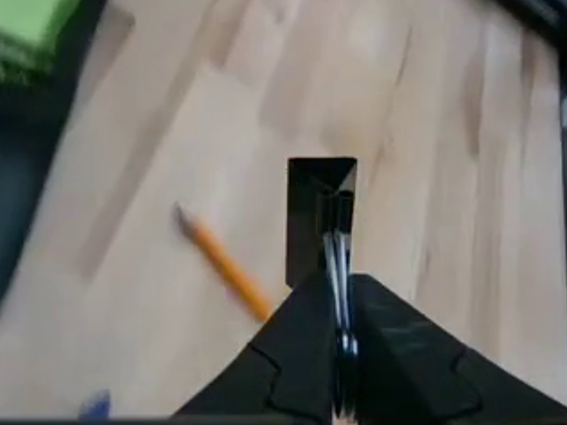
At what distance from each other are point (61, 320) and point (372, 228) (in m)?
0.191

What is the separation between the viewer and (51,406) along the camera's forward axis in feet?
0.768

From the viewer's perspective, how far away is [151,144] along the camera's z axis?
30.6 cm

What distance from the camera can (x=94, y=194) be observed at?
27.9 cm

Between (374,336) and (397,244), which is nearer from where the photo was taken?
(374,336)

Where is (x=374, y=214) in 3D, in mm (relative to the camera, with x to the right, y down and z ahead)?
(57, 1, 367)

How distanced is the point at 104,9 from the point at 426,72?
25.2 cm

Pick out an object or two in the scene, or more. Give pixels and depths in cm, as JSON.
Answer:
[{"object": "small black binder clip", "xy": [320, 214], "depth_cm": 11.9}]

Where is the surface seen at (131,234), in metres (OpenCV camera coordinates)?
(-0.073, 0.010, 0.280)

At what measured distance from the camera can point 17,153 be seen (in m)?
0.266

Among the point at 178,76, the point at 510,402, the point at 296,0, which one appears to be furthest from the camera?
the point at 296,0

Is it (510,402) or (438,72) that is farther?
(438,72)

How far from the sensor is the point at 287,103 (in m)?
0.368

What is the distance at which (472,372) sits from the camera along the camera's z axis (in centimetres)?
6.8

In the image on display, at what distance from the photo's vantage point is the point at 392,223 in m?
0.373

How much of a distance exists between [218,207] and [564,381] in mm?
268

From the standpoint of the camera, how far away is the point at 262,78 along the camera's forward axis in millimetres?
366

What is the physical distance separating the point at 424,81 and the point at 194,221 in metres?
0.245
